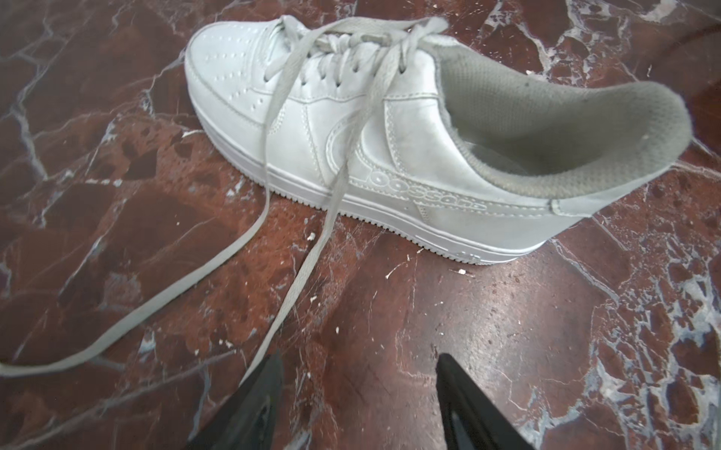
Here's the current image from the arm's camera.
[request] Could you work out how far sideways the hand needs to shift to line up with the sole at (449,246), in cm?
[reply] 6.1 right
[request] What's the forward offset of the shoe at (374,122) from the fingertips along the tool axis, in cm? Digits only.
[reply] 7.3
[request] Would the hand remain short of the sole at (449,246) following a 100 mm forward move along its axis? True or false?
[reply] False
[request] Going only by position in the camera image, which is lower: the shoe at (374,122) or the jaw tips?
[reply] The jaw tips
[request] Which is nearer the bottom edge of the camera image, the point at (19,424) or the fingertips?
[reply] The point at (19,424)
